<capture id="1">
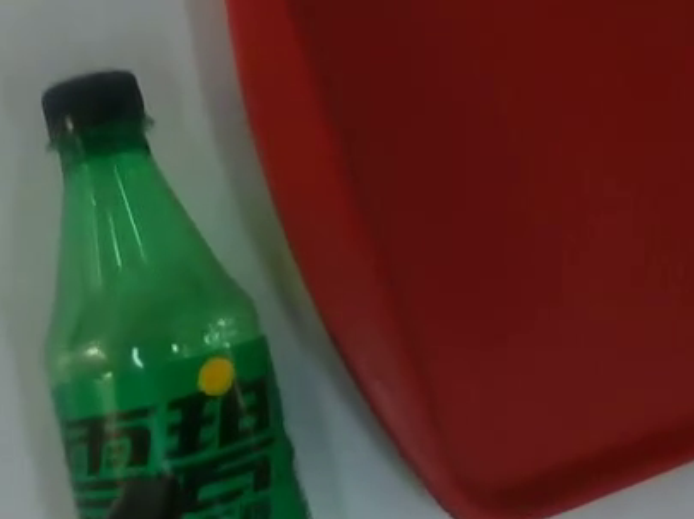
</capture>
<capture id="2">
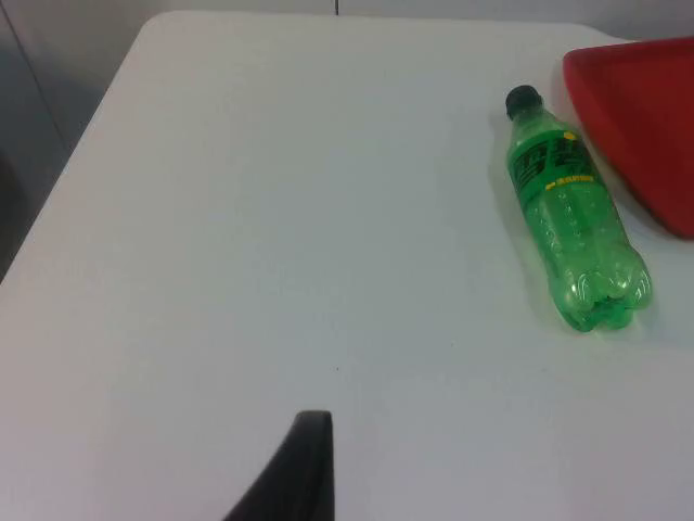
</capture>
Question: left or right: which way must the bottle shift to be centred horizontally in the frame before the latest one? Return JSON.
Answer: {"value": "right"}

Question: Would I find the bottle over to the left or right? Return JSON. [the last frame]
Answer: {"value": "right"}

